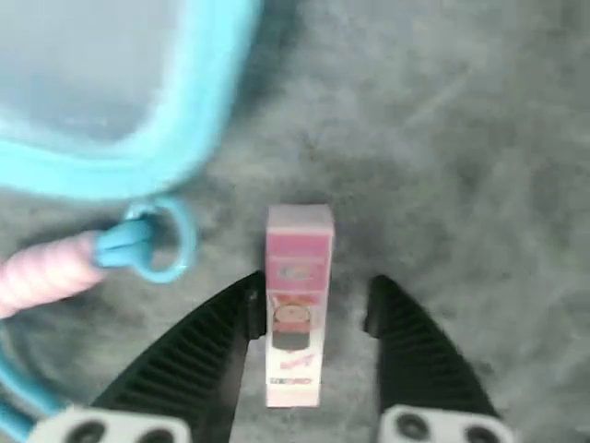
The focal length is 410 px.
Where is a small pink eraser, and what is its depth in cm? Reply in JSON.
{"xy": [297, 295], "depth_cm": 11.2}
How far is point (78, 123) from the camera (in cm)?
10.1
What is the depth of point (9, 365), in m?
0.132
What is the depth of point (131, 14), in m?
0.091
